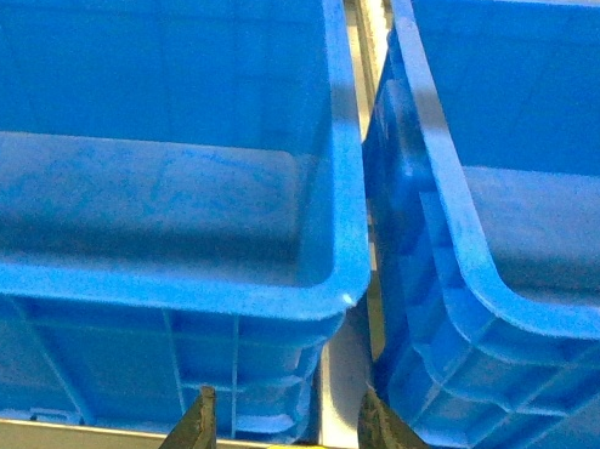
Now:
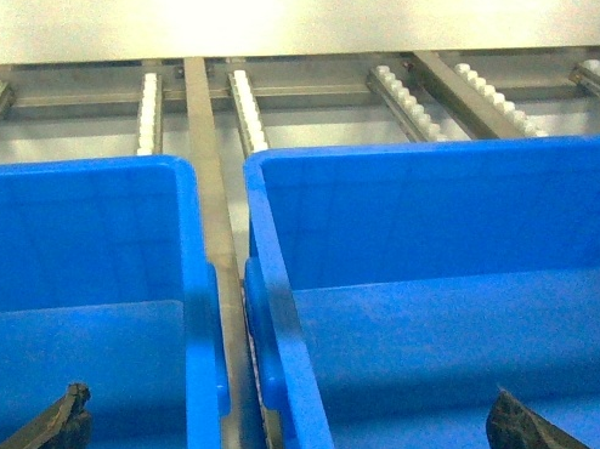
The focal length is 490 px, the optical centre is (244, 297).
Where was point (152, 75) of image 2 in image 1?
out of view
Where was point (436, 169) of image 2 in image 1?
[598, 31]
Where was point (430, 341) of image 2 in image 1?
[540, 229]
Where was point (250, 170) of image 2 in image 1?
[401, 1]
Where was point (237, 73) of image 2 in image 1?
out of view
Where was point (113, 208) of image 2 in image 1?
[249, 32]
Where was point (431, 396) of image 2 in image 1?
[533, 276]
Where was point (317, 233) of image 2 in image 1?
[445, 95]
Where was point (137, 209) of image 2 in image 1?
[272, 37]
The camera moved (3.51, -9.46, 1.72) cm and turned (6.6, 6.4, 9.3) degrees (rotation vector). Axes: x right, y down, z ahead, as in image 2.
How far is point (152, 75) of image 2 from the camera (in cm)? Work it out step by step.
Match in image 1: out of view, so can't triangulate
Depth by eye ≈ 98.2 cm
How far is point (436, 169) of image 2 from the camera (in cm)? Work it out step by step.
Match in image 1: (598, 31)
Lens distortion: small
Without the rotation = (598, 31) rotated by (-6.6, -6.4, -9.3) degrees = (468, 71)
Shift in y = 71 − 169 = -98 px
Pixels from centre = 71 − 297 = -226 px
Depth = (focal length × move down − pixels from centre × move ahead) ÷ shift = (490 × (-9.46) − (-226) × 1.72) ÷ (-98) = (-4635.4 − (-388.72)) ÷ (-98) = -4246.68 ÷ (-98) = 43.3 cm
